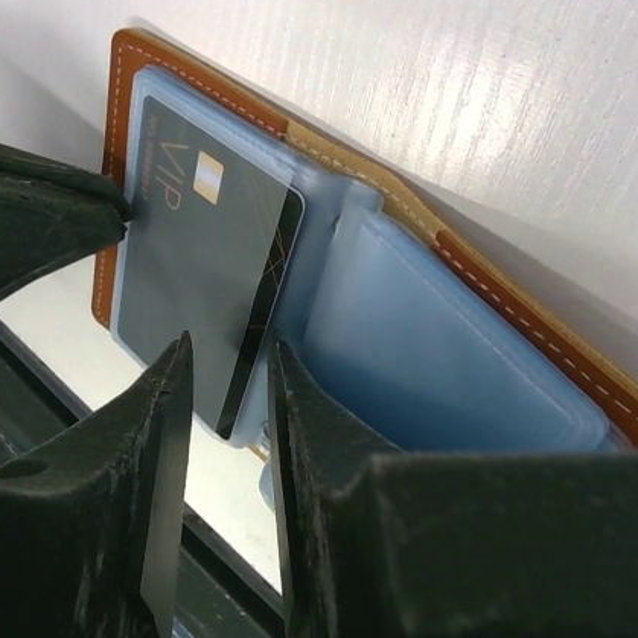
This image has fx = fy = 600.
<question>what depth is the grey credit card at 213,226 at
Give it in mm.</question>
<answer>145 millimetres</answer>
